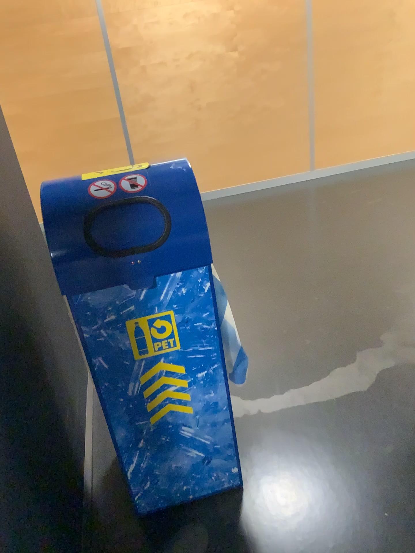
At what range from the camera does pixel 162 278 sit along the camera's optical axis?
3.82 ft

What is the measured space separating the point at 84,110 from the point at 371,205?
2397 millimetres

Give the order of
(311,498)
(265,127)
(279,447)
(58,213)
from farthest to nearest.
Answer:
(265,127)
(279,447)
(311,498)
(58,213)

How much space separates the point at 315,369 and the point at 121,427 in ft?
3.23

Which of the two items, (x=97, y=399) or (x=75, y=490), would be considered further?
(x=97, y=399)

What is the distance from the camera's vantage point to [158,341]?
123 centimetres

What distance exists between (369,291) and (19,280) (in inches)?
73.9

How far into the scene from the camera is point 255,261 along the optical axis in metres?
2.99

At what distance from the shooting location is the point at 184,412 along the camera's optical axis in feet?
4.49

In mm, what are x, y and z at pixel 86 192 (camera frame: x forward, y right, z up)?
(1116, -291, 190)

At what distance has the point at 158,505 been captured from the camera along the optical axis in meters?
1.50

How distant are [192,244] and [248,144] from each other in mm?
3181

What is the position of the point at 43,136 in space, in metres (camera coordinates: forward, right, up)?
(3.73, -1.33, 1.09)

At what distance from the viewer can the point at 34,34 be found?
134 inches

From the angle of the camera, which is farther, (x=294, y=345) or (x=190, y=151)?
(x=190, y=151)

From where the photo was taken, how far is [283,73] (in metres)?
3.89

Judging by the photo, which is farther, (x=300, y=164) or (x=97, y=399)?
(x=300, y=164)

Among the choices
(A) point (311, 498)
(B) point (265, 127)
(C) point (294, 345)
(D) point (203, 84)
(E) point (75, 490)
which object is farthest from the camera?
(B) point (265, 127)

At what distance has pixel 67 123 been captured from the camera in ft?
12.2

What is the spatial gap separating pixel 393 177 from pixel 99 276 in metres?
3.63

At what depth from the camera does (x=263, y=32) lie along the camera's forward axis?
12.2 ft

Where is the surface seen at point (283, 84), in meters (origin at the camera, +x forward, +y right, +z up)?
(3.92, 0.65, 1.59)

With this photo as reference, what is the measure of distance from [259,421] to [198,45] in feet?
9.97
